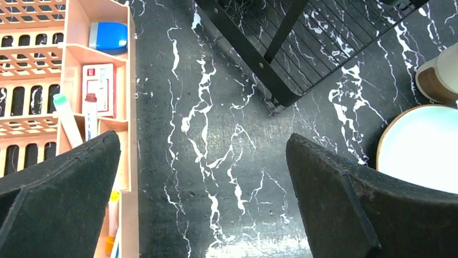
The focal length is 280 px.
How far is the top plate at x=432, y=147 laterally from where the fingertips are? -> right: 31.0 centimetres
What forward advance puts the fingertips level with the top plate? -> 11.5 centimetres
